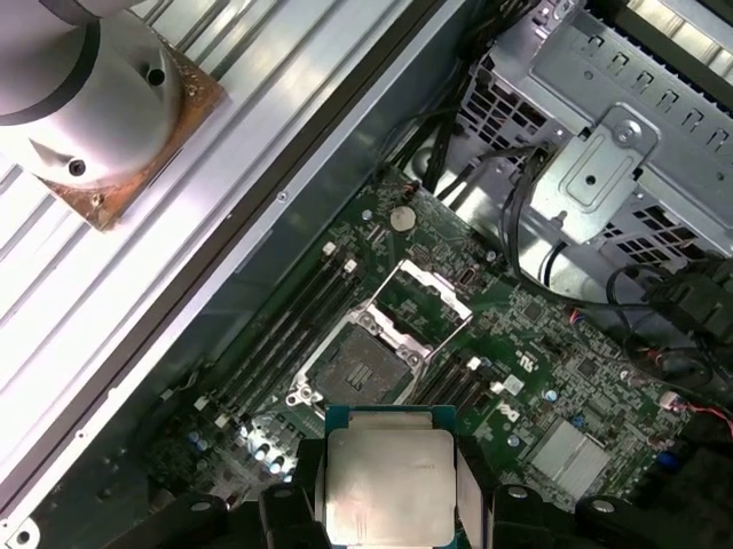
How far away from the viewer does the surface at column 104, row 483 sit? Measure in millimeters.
263 mm

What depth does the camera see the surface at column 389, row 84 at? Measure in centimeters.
20.7 cm

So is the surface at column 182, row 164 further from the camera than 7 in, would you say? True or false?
true

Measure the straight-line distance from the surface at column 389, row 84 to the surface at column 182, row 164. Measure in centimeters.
23.6 cm

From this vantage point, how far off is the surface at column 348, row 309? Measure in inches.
13.7 in

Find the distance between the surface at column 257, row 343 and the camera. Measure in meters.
0.346 m

